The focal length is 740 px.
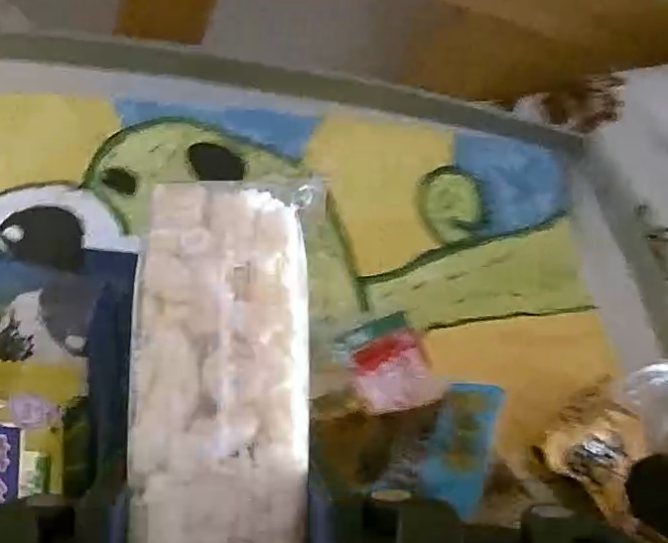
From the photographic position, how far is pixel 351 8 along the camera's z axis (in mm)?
387

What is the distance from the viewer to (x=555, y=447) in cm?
26.1

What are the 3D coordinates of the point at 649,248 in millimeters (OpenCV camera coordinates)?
(160, -12, 348)

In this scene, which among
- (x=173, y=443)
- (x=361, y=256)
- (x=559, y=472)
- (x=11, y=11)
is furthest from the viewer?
(x=11, y=11)

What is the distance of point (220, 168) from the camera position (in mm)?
294

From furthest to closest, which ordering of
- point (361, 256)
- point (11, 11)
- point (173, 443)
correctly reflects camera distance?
point (11, 11), point (361, 256), point (173, 443)

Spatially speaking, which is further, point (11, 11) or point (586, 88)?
point (586, 88)

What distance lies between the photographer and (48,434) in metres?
0.188

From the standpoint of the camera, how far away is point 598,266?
0.340m

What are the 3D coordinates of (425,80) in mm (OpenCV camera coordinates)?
(59, -118, 446)

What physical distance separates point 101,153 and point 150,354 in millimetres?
162

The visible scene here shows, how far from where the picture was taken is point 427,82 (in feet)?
1.471

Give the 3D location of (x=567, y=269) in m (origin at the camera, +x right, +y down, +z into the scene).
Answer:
(0.112, -0.001, 0.341)

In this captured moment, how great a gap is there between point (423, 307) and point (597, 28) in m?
0.255

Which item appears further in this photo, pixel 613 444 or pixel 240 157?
pixel 240 157

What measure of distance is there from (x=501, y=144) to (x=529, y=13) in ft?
0.377

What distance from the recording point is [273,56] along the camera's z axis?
1.299 ft

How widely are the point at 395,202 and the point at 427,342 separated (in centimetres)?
6.7

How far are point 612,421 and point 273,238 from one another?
0.610ft

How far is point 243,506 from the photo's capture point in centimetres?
12.3

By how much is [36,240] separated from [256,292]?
0.133 metres

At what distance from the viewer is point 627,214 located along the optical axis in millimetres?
339
